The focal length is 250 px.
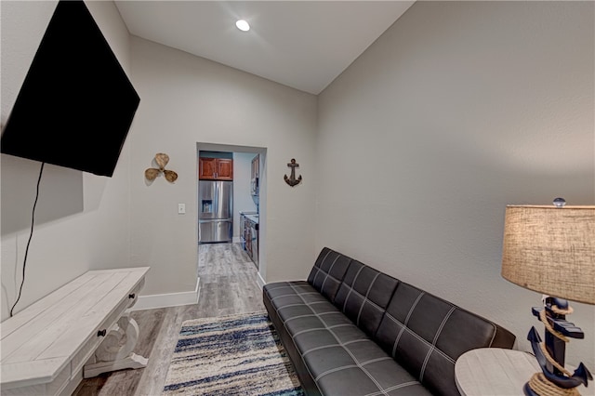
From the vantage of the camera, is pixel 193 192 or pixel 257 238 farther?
pixel 257 238

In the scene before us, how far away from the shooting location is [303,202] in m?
3.68

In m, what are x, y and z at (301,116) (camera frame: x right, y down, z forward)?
(0.06, -1.20, 3.64)

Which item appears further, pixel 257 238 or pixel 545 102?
pixel 257 238

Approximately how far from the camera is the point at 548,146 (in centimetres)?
114

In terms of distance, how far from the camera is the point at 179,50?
3.11m

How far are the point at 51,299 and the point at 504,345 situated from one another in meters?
2.47

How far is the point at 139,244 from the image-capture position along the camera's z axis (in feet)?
9.90

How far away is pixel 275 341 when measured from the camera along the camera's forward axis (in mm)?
2348

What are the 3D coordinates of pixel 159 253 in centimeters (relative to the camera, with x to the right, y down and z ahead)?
(-174, 70, 309)

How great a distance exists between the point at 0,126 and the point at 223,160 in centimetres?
581

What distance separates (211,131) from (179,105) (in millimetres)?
479

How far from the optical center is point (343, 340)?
1.68 metres

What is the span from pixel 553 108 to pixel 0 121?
2542 millimetres

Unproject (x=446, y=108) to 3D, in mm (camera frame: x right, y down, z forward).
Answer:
(995, -598, 1641)

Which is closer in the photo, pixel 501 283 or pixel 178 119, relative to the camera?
pixel 501 283

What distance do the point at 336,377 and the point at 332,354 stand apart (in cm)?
20

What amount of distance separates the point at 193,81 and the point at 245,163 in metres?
4.13

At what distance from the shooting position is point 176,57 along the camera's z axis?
10.2ft

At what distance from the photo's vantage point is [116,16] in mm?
2492

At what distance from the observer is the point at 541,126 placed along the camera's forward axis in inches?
46.0

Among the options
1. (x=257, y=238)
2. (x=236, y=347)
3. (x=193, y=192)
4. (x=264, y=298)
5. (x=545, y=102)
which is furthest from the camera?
(x=257, y=238)

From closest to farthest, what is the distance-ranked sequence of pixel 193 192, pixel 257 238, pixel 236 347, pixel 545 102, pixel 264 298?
1. pixel 545 102
2. pixel 236 347
3. pixel 264 298
4. pixel 193 192
5. pixel 257 238
